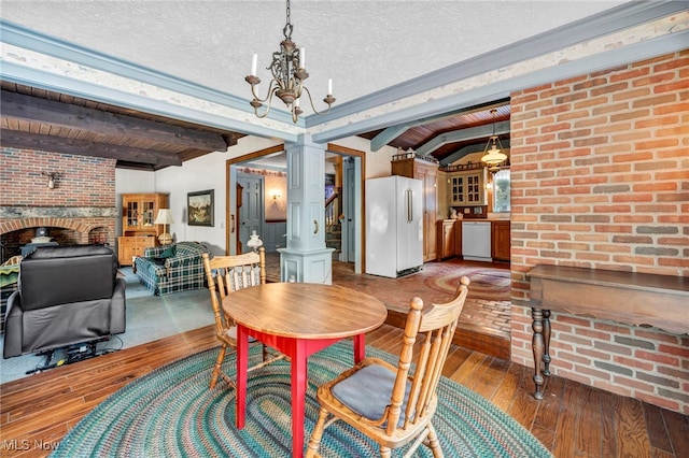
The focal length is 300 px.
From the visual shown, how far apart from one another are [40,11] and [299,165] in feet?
8.01

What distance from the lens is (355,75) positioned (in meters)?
2.69

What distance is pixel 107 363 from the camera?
2.47 metres

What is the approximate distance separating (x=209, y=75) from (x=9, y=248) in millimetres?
6764

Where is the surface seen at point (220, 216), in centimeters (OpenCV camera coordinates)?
(-246, -24, 584)

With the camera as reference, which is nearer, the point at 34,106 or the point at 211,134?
the point at 34,106

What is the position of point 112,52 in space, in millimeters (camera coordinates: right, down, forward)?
(-1786, -1363, 2273)

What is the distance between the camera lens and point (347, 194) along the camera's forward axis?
624 cm

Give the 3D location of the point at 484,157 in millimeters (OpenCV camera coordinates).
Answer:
(2575, -1312, 5414)

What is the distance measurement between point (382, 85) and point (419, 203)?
287cm

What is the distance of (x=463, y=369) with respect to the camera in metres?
2.38

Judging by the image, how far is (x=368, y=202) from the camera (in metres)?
5.34

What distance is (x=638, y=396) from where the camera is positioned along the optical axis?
193 centimetres

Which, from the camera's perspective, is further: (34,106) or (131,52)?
(34,106)

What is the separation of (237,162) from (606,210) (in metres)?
5.29

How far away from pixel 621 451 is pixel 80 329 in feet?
13.2

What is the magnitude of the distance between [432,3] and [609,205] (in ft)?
5.80

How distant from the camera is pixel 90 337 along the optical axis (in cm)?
273

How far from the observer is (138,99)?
2561mm

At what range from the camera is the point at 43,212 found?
19.8 feet

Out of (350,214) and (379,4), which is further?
(350,214)

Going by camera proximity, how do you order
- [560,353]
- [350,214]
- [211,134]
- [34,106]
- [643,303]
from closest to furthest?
1. [643,303]
2. [560,353]
3. [34,106]
4. [211,134]
5. [350,214]

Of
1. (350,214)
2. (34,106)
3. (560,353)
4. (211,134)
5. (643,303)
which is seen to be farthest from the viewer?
(350,214)
